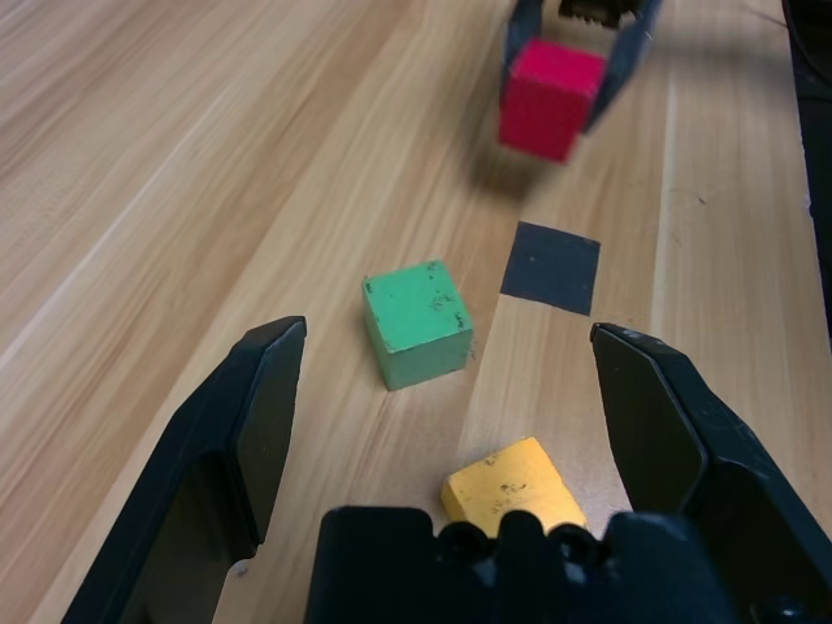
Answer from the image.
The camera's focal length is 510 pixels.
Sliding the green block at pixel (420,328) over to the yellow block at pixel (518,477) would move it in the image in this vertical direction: down.
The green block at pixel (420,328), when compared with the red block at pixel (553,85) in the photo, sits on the left.
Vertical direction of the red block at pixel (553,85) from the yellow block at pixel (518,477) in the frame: up
